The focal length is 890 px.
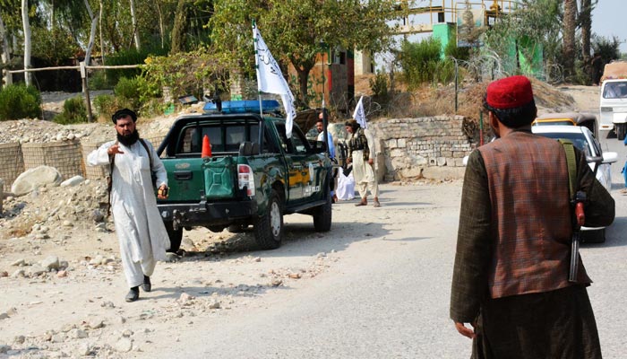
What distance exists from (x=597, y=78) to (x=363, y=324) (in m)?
53.3

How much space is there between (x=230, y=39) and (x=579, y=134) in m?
14.6

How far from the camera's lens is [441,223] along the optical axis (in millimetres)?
14414

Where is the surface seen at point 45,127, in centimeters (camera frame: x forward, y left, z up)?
(2961, 889, 171)

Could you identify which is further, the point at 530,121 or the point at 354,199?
the point at 354,199

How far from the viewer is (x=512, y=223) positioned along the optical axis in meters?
3.80

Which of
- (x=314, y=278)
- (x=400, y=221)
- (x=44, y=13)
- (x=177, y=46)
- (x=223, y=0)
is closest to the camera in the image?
(x=314, y=278)

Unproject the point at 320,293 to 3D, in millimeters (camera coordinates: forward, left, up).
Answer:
(8867, -67, -1134)

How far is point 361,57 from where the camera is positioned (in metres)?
46.5

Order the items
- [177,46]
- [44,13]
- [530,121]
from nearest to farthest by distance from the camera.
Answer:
[530,121], [177,46], [44,13]

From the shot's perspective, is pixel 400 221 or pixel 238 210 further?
pixel 400 221

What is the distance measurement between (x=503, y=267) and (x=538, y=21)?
50.4 m

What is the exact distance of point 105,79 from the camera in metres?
44.3

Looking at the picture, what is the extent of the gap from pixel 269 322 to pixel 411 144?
1677 cm

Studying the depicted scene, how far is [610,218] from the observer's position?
3961 millimetres

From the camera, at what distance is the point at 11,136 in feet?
93.5

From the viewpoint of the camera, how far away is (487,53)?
3866 centimetres

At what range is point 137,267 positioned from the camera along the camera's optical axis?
345 inches

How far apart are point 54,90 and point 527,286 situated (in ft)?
161

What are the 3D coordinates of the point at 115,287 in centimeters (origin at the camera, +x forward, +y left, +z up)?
(959, 213, -116)

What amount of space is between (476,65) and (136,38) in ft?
76.5

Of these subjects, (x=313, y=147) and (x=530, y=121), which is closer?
(x=530, y=121)

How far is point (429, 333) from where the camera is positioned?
23.1 ft
